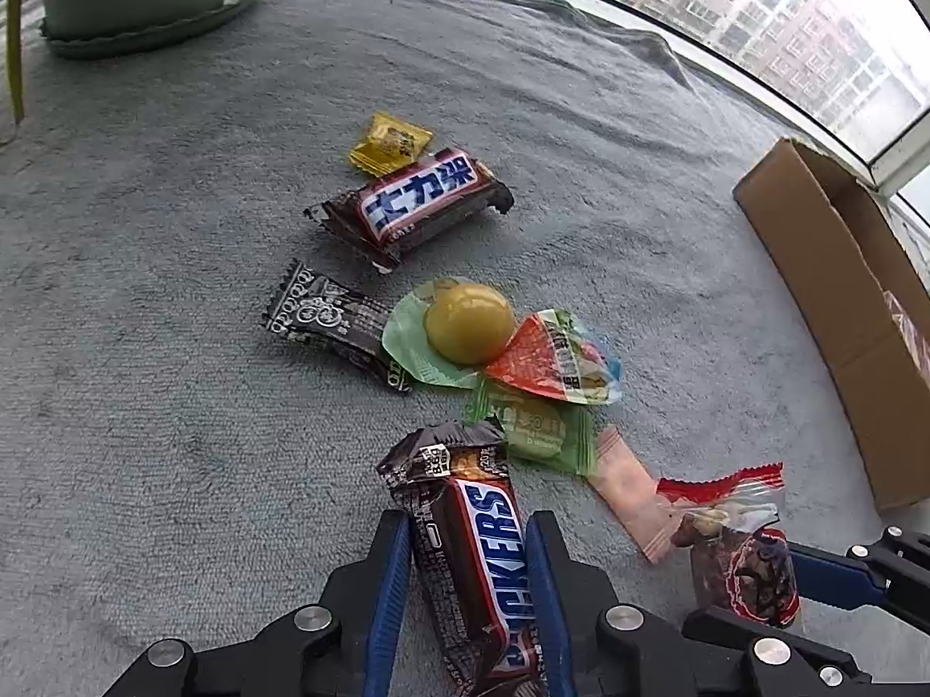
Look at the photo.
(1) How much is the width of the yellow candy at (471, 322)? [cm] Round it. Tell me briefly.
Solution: I'd say 3 cm.
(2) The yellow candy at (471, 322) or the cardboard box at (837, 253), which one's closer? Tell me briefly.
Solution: The closer one is the yellow candy.
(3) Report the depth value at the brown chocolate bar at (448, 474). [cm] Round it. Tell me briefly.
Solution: Roughly 12 cm from the viewpoint.
